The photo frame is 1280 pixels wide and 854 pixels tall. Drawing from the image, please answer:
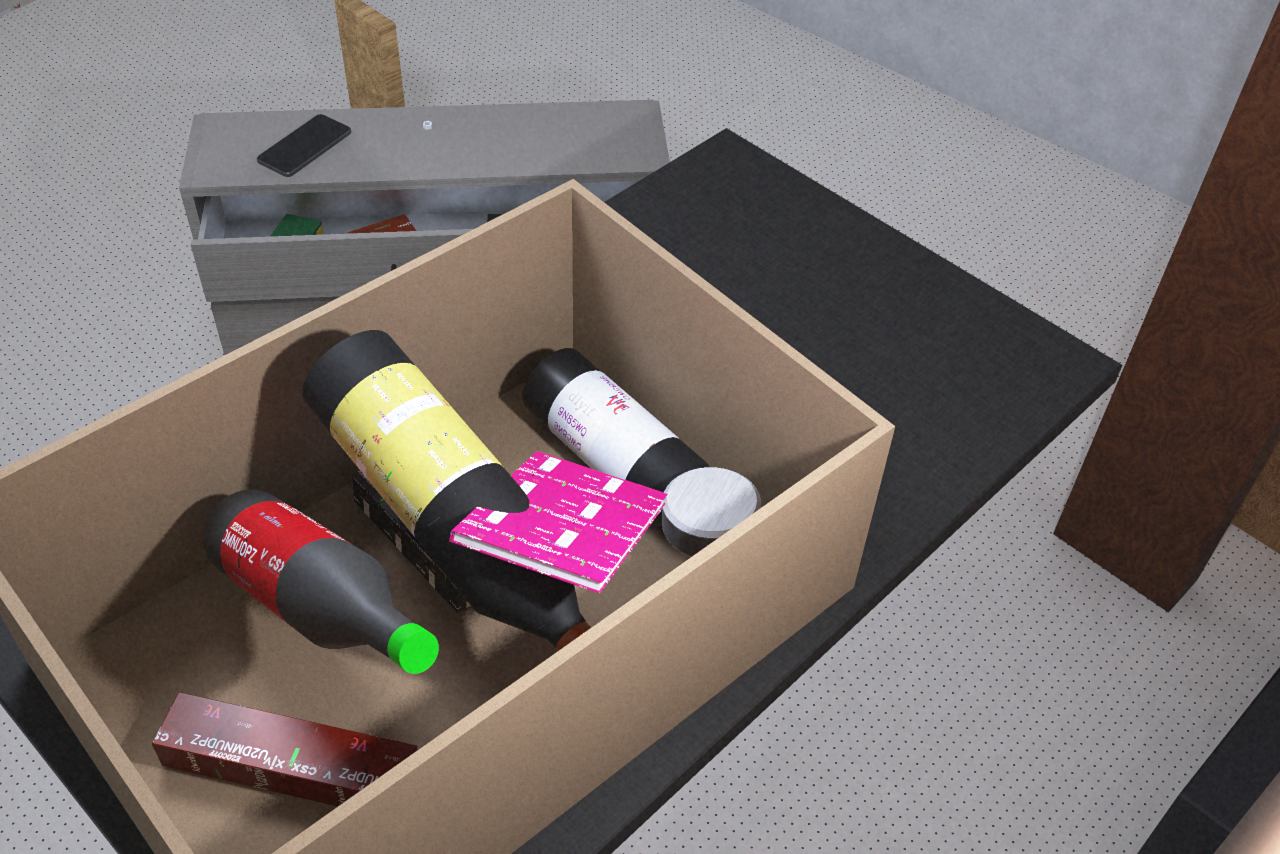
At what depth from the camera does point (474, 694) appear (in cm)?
114.7

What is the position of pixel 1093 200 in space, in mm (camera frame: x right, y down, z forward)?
(1042, -520, 3126)

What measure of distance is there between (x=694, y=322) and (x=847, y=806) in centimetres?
116.2

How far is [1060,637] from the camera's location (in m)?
2.328

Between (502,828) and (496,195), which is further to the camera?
(496,195)

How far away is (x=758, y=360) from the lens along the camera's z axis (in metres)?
1.158

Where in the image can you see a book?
[565, 522]

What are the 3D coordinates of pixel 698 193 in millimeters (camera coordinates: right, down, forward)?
(69, -276, 1606)

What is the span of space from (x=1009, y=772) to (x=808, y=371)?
128.3 cm

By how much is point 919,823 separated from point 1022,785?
18.4 centimetres

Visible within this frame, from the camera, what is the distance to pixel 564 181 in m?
2.053

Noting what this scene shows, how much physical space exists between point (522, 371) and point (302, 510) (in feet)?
0.854

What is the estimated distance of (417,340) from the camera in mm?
1237

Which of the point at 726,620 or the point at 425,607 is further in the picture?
the point at 425,607

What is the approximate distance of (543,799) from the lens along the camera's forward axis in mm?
1037

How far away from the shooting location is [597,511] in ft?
3.464

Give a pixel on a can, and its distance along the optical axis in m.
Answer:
[706,507], 1.156 m

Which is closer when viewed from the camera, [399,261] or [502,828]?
[502,828]

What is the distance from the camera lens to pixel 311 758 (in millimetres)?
1062
